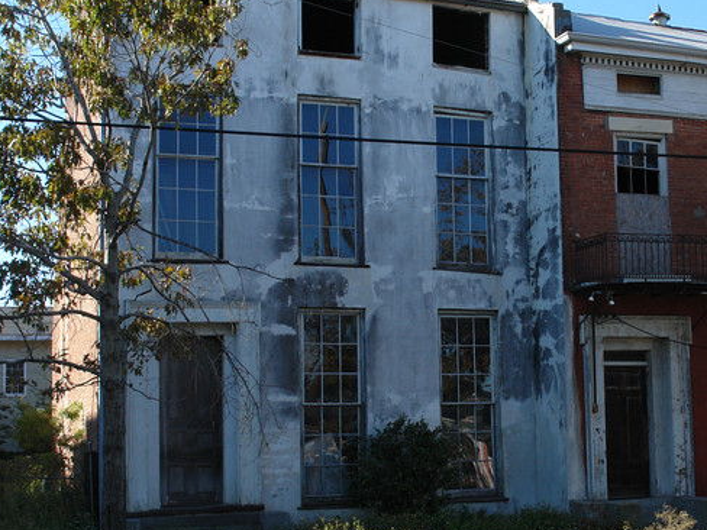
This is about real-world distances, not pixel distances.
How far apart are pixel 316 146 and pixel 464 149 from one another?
107 inches

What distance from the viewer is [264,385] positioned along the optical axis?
1842 cm

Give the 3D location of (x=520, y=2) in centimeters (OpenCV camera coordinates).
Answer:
(304, -479, 2073)

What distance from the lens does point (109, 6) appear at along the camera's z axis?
12.3m

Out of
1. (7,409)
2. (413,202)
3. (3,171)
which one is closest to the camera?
(3,171)

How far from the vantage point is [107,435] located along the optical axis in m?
12.5

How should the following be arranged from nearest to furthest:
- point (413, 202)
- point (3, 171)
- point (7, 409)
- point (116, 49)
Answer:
point (3, 171) < point (116, 49) < point (413, 202) < point (7, 409)

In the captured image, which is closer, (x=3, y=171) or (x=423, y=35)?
(x=3, y=171)

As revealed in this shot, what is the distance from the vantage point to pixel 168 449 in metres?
18.2

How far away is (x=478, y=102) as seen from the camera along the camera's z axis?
66.6 feet

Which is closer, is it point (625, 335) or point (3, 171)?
point (3, 171)

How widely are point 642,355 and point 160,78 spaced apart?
438 inches

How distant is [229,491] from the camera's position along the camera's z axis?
59.9 ft

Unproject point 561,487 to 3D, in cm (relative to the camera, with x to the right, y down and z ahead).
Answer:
(348, 373, 1903)

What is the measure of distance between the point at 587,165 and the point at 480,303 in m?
3.08

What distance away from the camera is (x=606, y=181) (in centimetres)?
1993

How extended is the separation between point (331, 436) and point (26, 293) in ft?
24.3

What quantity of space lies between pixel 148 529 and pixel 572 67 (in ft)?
34.2

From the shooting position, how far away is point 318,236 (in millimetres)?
19271

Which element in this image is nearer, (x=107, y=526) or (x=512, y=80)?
(x=107, y=526)

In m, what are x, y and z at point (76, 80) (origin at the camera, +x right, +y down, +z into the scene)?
(-3.06, -2.06, 13.30)

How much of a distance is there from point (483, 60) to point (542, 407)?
6331 mm

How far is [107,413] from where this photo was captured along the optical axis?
41.3ft
